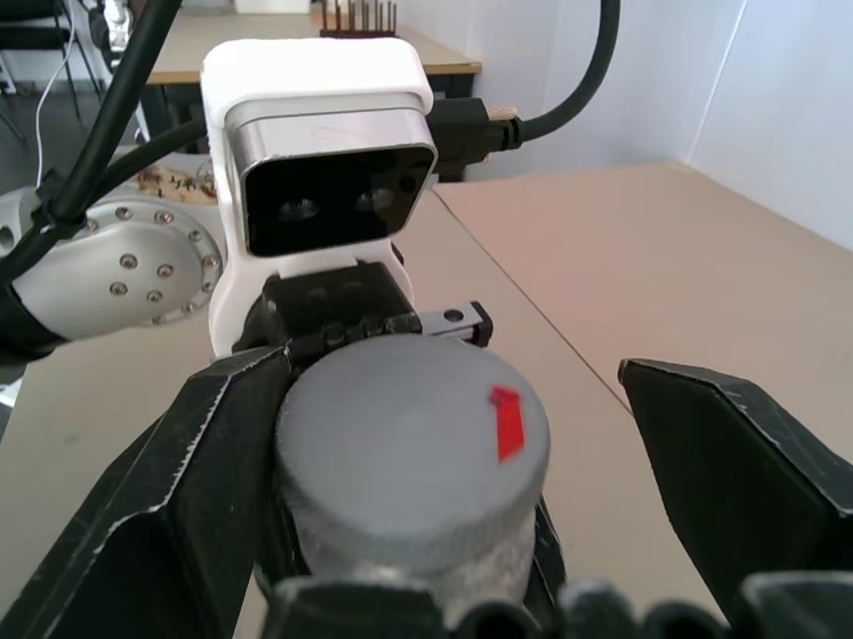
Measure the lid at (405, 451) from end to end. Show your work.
Actual size: about 4.2 cm
Opposite edges: (276, 451), (547, 451)
Apparent size = 547 - 276 = 271 px
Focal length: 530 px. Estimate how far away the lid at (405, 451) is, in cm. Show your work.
Depth = focal length * actual size / apparent size = 530 * 4.2 / 271 = 8.2 cm
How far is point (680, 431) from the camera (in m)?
0.082
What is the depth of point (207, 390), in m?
0.072
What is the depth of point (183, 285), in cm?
19.3
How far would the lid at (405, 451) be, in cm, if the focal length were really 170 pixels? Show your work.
Depth = focal length * actual size / apparent size = 170 * 4.2 / 271 = 2.6 cm
